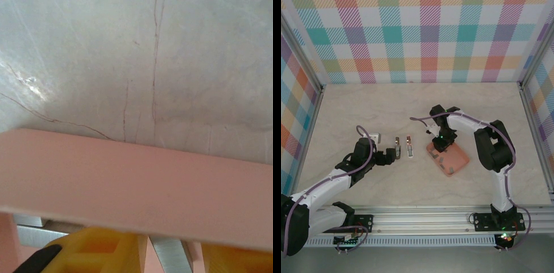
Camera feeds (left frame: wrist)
delta to the staples @ <169, 256> (gripper frame) = 0.1 in to the left, 0.6 in down, 0.2 in back
